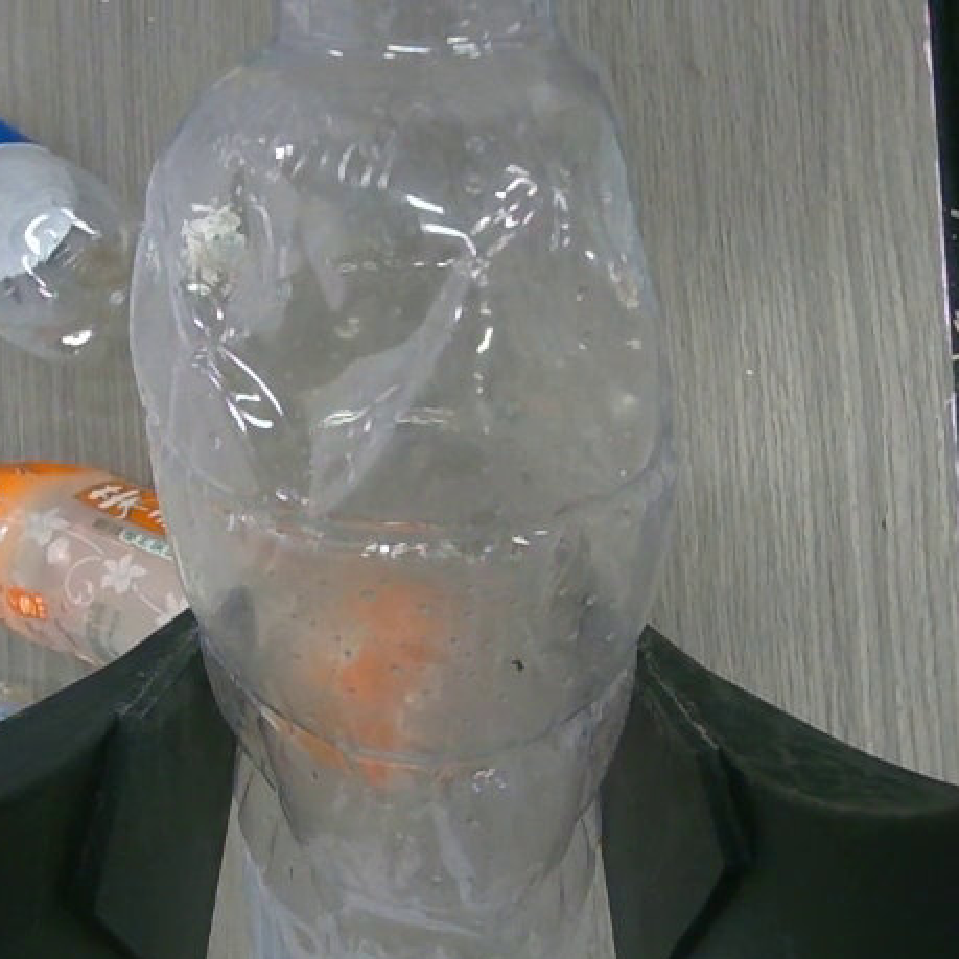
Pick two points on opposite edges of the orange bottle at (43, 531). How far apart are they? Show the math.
Real size ≈ 5.5 cm
Edges: (4, 624), (72, 466)
Size in the image = sqrt((72 - 4)^2 + (624 - 466)^2) = 172 px
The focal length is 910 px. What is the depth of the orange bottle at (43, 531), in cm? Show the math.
Depth = focal length * real size / size in the image = 910 * 5.5 / 172 = 29.1 cm
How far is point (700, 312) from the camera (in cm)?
28.8
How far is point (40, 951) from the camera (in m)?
0.068
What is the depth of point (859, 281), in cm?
27.6
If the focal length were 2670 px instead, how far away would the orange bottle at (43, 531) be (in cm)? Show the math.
Depth = focal length * real size / size in the image = 2670 * 5.5 / 172 = 85.4 cm
